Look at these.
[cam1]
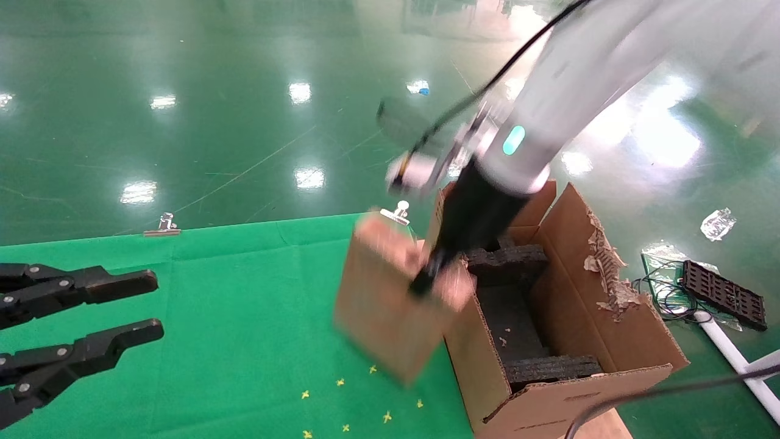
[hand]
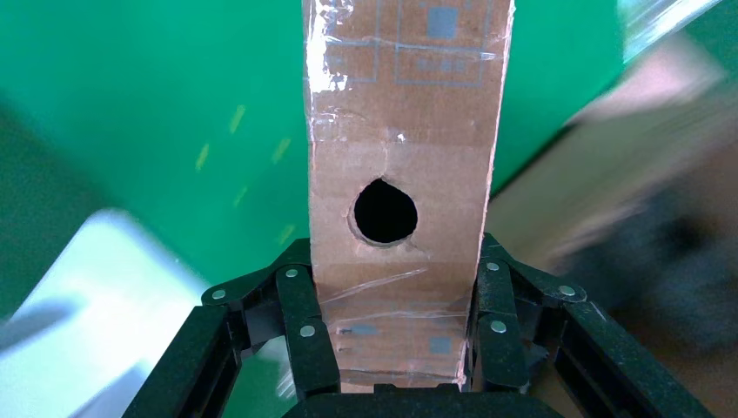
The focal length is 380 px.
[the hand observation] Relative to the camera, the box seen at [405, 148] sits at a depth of 9.9 centimeters.
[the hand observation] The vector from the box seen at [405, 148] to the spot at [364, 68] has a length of 2.2 centimeters.
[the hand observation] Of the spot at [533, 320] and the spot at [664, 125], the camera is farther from the spot at [664, 125].
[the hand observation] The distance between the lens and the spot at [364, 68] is 9.3 centimeters.
